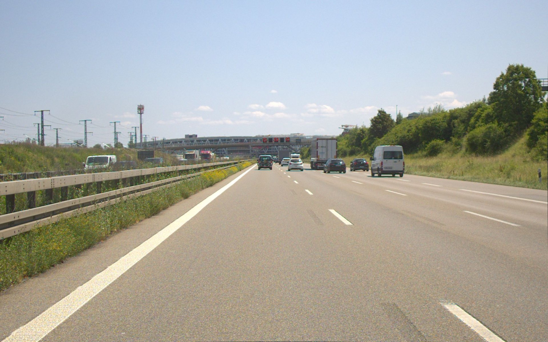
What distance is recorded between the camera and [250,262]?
1413cm

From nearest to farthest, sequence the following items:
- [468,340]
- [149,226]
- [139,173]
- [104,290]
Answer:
[468,340] → [104,290] → [149,226] → [139,173]

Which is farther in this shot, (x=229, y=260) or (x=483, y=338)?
(x=229, y=260)

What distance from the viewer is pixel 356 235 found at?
18816mm

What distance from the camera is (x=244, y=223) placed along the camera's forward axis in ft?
72.6

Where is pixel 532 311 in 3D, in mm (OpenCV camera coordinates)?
(2585, 1426, 9703)

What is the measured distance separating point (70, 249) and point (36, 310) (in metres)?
3.94

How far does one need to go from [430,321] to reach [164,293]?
320 cm

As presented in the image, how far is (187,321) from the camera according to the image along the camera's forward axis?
907cm

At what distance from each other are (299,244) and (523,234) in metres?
5.13

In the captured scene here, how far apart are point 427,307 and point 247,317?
1940mm

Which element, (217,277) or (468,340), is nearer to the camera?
(468,340)

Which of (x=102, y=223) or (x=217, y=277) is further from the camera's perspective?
(x=102, y=223)

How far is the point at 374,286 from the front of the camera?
1154 cm

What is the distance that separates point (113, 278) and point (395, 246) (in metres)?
6.17

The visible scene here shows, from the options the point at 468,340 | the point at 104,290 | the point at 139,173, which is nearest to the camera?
the point at 468,340

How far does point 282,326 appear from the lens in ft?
29.0

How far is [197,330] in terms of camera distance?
8.63m

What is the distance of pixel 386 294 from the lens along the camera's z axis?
35.4 feet

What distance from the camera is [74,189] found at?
18632 mm

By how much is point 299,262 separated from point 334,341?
6.05 metres

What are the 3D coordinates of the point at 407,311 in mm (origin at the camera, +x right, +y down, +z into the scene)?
(1339, 1420, 9681)

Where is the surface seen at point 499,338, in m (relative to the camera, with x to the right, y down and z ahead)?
(1.92, 1.43, 8.24)
